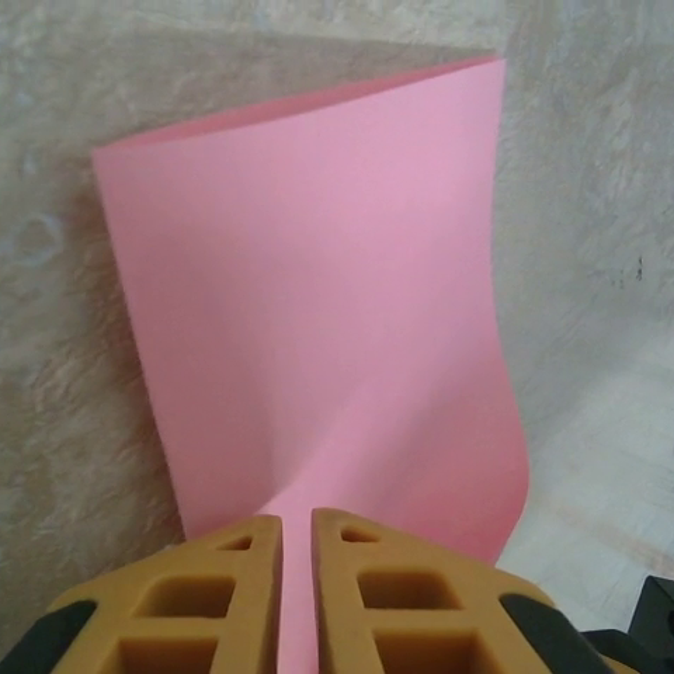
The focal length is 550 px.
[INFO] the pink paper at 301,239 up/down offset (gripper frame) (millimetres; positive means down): -46
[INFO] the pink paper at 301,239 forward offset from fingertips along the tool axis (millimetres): 20
